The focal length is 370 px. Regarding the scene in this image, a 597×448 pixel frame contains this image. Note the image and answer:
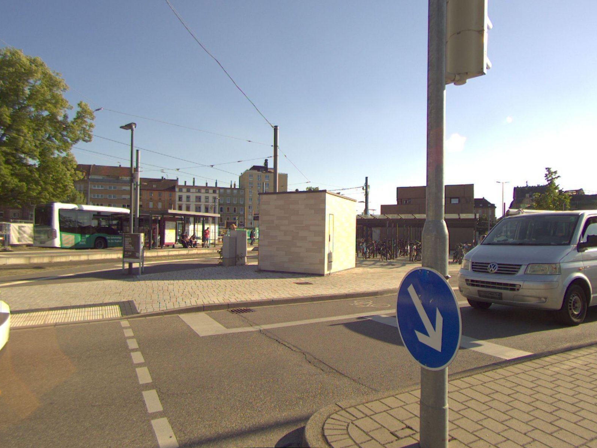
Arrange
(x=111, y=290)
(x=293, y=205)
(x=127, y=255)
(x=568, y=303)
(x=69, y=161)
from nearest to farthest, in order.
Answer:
(x=568, y=303) → (x=111, y=290) → (x=127, y=255) → (x=293, y=205) → (x=69, y=161)

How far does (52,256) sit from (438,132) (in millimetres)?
20933

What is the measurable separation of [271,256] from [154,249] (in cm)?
1376

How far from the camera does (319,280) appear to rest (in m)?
10.9

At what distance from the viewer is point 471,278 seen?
23.6ft

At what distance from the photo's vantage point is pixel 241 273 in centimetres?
1211

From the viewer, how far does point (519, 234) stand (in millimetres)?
8620

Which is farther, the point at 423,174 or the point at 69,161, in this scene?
the point at 69,161

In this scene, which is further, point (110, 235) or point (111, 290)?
point (110, 235)

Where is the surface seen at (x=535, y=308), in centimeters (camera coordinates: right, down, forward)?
(456, 157, 727)

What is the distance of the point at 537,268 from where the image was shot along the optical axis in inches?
259

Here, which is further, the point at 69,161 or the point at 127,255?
the point at 69,161

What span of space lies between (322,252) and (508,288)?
6.84 m

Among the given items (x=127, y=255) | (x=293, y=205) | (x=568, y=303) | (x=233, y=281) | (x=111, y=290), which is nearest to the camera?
(x=568, y=303)

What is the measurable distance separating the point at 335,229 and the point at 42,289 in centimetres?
935

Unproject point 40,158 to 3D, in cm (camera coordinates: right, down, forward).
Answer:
(-2961, -721, 4111)

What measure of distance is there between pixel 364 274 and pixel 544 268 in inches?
246

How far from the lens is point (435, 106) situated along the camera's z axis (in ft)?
7.76

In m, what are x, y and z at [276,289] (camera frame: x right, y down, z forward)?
(-0.55, 1.53, 8.85)

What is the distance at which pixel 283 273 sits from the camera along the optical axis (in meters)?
12.5

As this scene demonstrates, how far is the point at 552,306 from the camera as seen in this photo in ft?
24.3

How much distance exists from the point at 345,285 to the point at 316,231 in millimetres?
3540

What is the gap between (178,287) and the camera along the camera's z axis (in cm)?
891
